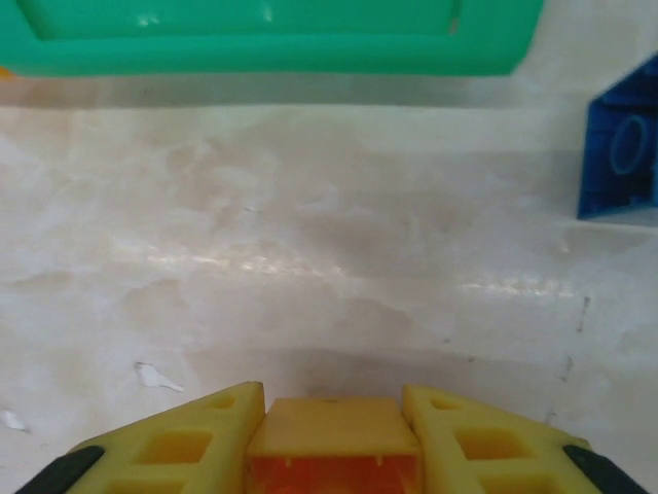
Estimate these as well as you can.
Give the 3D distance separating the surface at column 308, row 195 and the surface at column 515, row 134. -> About 2.3 in.
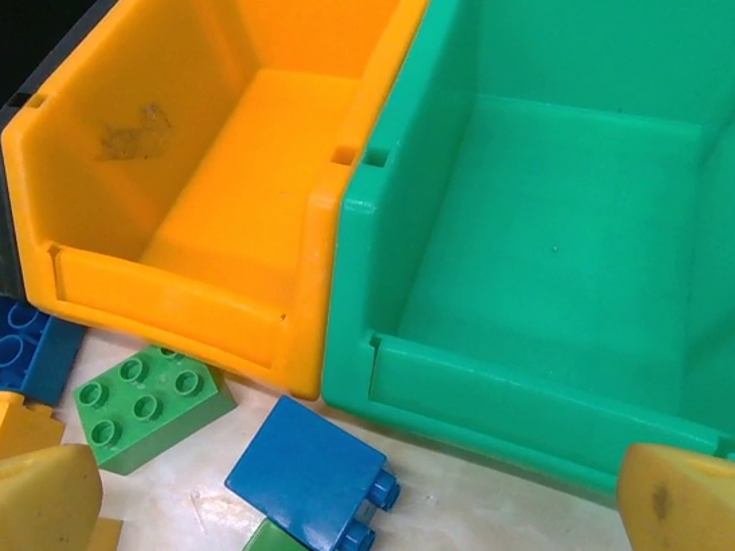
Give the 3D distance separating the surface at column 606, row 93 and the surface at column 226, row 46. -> About 7.2 in.
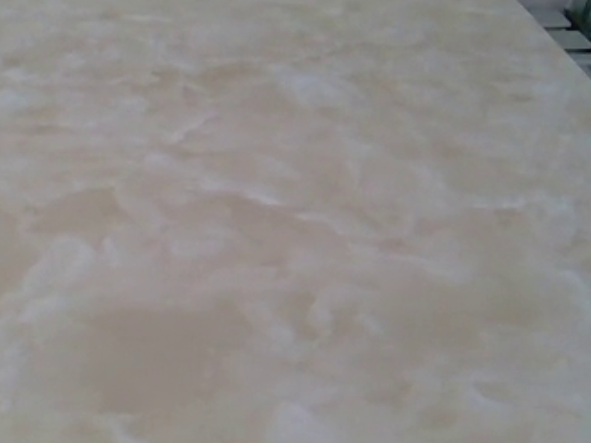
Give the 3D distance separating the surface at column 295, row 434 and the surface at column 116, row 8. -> About 11.5 in.
